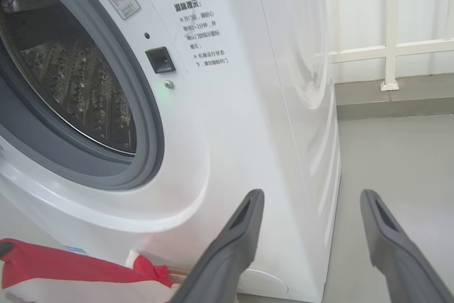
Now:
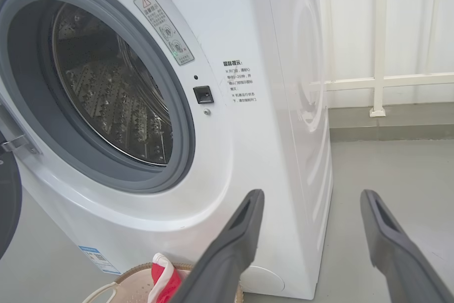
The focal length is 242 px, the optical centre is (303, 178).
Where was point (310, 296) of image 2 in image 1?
[318, 299]
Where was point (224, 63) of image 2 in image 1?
[176, 7]
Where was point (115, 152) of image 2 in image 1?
[87, 141]
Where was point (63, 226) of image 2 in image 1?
[44, 226]
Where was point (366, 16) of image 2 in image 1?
out of view
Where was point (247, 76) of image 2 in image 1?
[210, 24]
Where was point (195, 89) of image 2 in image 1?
[149, 52]
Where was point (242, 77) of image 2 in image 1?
[204, 27]
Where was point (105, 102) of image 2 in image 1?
[79, 84]
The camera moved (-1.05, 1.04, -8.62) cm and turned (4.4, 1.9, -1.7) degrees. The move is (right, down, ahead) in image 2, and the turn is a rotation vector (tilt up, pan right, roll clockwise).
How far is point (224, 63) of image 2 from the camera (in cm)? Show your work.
Same point in image 1: (176, 7)
Lens distortion: too large to triangulate
Estimated depth ~ 27.7 cm
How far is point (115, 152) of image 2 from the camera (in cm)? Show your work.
Same point in image 1: (87, 141)
Lens distortion: too large to triangulate
Estimated depth ~ 53.2 cm
